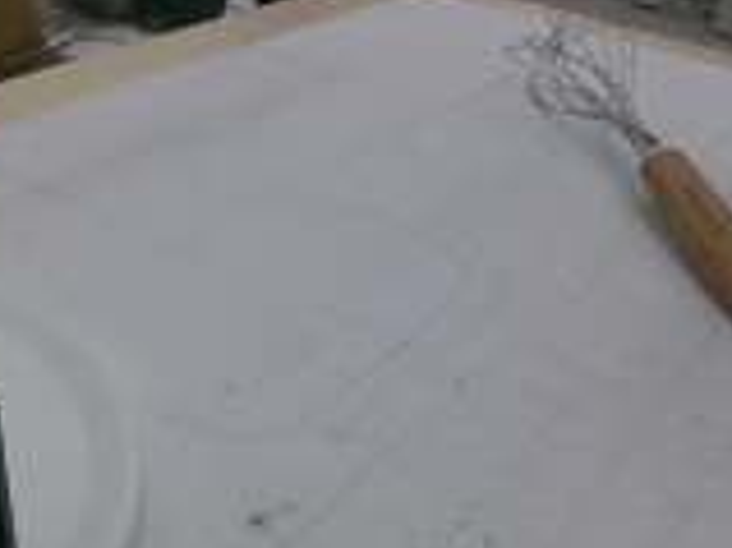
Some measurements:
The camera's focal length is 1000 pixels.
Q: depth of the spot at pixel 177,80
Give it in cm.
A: Looks like 54.5cm.
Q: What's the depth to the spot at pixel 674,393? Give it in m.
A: 0.322m from the camera.
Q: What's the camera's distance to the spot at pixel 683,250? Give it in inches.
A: Depth: 16.0in.
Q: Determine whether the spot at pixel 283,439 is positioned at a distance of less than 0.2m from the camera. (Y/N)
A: N
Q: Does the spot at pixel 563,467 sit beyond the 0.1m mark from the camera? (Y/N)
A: Y
